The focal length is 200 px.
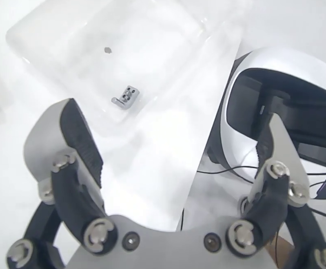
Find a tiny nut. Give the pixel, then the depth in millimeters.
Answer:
[107,49], 344 millimeters

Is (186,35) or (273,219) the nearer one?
(273,219)

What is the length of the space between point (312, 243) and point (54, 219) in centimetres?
10.0

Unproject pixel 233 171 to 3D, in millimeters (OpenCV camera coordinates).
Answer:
(293, 150, 828)

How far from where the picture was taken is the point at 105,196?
0.36 m

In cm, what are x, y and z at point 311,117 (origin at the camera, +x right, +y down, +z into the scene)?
(55.5, -6.3, 70.9)

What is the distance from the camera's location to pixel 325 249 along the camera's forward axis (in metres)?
0.07

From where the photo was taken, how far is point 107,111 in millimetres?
352

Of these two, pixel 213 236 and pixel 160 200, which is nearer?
pixel 213 236

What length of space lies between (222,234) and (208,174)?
104.3cm

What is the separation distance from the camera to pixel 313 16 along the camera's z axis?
1130mm

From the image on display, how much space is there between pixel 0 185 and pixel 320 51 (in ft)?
5.43

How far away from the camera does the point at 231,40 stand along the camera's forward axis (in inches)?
15.81

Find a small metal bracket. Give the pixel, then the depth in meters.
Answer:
(126, 97), 0.356 meters

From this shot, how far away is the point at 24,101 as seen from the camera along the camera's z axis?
31.7cm

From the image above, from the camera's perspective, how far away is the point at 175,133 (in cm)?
38.6

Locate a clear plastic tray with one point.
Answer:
(39, 24)

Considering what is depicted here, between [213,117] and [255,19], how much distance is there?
1.02 meters

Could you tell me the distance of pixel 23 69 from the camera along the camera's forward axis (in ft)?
1.03
